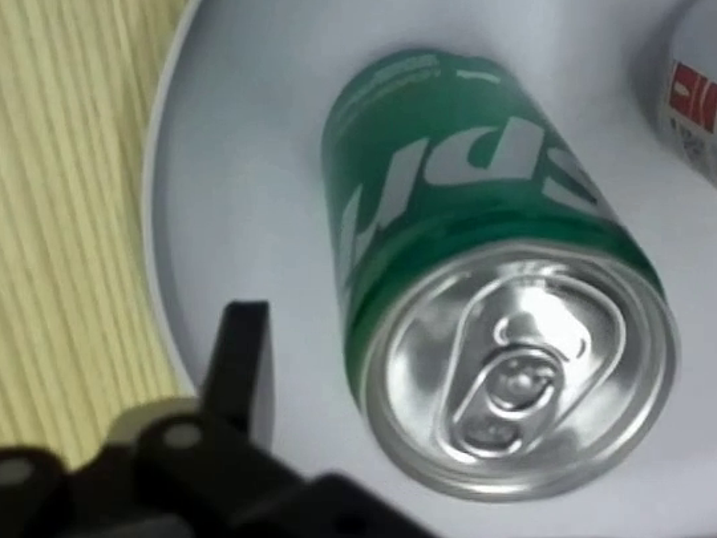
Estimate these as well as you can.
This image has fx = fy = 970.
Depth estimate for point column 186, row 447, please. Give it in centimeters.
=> 11.0 cm
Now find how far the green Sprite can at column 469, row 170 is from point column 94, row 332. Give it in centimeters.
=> 14.3 cm
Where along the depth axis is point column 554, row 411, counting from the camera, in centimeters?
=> 16.6 cm
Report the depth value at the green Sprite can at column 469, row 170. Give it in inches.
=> 6.7 in
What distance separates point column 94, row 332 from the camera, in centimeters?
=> 27.3 cm
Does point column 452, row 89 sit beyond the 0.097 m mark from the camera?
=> yep
